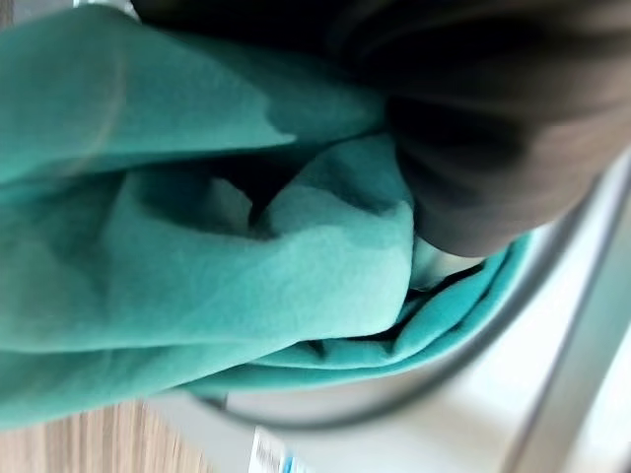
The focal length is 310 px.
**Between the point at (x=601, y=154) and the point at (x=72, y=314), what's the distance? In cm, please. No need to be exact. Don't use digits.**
twelve centimetres

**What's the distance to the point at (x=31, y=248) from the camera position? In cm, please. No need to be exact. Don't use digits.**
seven centimetres

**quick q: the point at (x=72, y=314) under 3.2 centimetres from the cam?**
no

